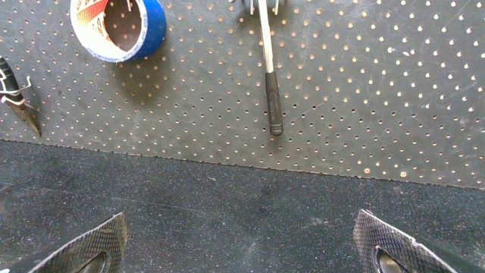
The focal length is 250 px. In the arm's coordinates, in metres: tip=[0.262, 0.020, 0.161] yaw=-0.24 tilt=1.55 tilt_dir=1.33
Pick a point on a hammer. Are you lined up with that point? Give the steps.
Hammer: pixel (270, 70)
Going straight down, the gripper lands: below the picture
Error right in the picture ≈ 0.030 m
Error up in the picture ≈ 0.238 m
Picture right, in the arm's axes = (cos(yaw), sin(yaw)) = (cos(-0.24), sin(-0.24)) = (0.971, -0.238)
Picture up, in the arm's axes = (-sin(yaw), cos(yaw)) = (0.238, 0.971)
Move = error right · picture right + error up · picture up = 0.030 · (0.971, -0.238) + 0.238 · (0.238, 0.971) = (0.086, 0.224) m
New position = tip + move = (0.262, 0.020) + (0.086, 0.224) = (0.348, 0.244) m
Length of the move = √(0.086² + 0.224²) = 0.240 m
Lined up (within 0.02 m)? 0.240 ≥ 0.02, so no
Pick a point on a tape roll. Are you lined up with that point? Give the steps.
Tape roll: pixel (118, 27)
Going straight down, the gripper lands: below the picture
Error right in the picture ≈ -0.167 m
Error up in the picture ≈ 0.274 m
Picture right, in the arm's axes = (cos(yaw), sin(yaw)) = (cos(-0.24), sin(-0.24)) = (0.971, -0.238)
Picture up, in the arm's axes = (-sin(yaw), cos(yaw)) = (0.238, 0.971)
Move = error right · picture right + error up · picture up = -0.167 · (0.971, -0.238) + 0.274 · (0.238, 0.971) = (-0.097, 0.306) m
New position = tip + move = (0.262, 0.020) + (-0.097, 0.306) = (0.165, 0.326) m
Length of the move = √((-0.097)² + 0.306²) = 0.321 m
Lined up (within 0.02 m)? 0.321 ≥ 0.02, so no
